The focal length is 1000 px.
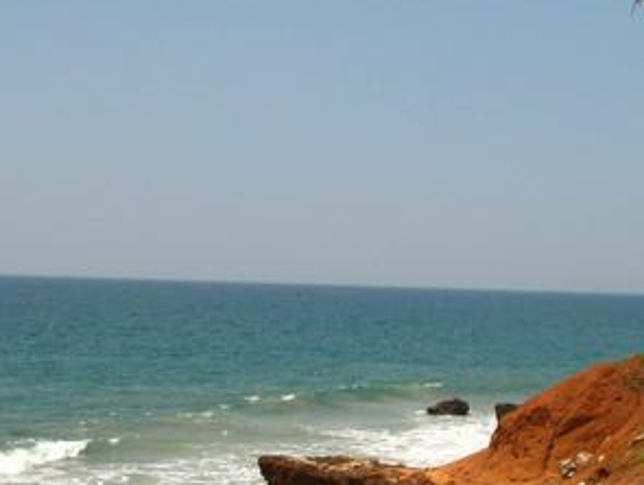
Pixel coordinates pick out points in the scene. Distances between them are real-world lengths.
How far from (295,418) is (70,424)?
8396 millimetres

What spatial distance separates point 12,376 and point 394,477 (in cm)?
4042

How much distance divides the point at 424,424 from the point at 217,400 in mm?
10500

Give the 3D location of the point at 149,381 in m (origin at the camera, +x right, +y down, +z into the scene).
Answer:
(-8.73, 7.21, 52.95)

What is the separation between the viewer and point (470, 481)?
64.7 ft

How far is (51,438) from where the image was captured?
3546 cm

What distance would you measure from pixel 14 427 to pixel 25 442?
154 inches

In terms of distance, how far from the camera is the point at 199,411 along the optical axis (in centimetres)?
4177

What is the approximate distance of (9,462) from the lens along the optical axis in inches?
1196

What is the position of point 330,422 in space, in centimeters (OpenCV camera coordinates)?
(37, 717, 3966)

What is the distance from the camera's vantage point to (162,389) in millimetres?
49284

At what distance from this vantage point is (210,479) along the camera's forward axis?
2809 cm

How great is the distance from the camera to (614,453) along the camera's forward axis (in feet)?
55.0

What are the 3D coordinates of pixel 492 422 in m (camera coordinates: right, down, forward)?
(6.90, 7.33, 39.74)

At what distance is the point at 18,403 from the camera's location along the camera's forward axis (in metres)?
44.7

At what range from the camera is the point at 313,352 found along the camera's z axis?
244 feet
